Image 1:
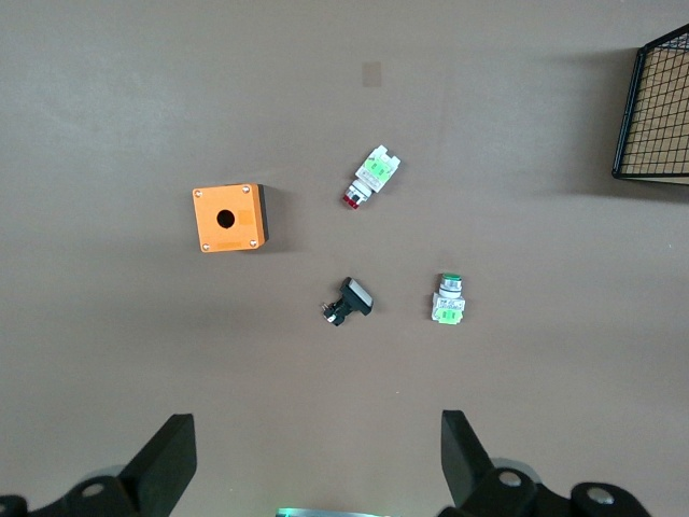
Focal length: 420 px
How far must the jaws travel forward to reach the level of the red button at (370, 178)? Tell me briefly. Something like 0.366 metres.
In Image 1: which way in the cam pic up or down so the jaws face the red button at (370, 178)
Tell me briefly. Up, toward the red button at (370, 178).
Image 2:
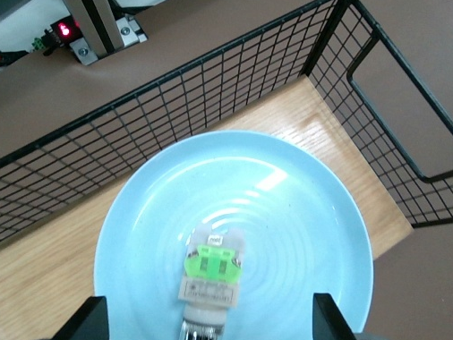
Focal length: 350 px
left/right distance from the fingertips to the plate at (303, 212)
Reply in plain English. 0.062 metres to the right to line up with the plate at (303, 212).
